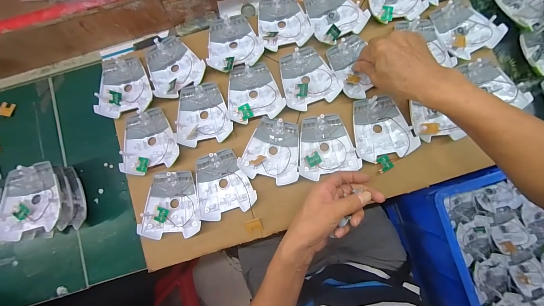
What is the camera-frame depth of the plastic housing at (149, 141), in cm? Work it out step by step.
Edge pixels: (144, 111), (143, 175)
True span across the view ≈ 11.1 cm
Span in the image = sqrt((144 - 143)^2 + (175 - 111)^2) = 64 px
Focal length ≈ 240 px
Distance from the camera = focal length * true span / span in the image = 240 * 11.1 / 64 = 41.6 cm
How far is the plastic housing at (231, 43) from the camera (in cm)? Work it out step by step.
Edge pixels: (207, 47), (264, 47)
True span across the view ≈ 10.4 cm
Span in the image = 264 - 207 = 57 px
Distance from the camera = focal length * true span / span in the image = 240 * 10.4 / 57 = 43.8 cm
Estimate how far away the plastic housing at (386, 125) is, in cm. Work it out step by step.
Edge pixels: (354, 139), (420, 139)
True span across the view ≈ 11.4 cm
Span in the image = 420 - 354 = 66 px
Distance from the camera = focal length * true span / span in the image = 240 * 11.4 / 66 = 41.5 cm
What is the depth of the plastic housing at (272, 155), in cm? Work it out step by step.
Edge pixels: (279, 118), (279, 186)
True span across the view ≈ 11.6 cm
Span in the image = 186 - 118 = 68 px
Distance from the camera = focal length * true span / span in the image = 240 * 11.6 / 68 = 40.9 cm
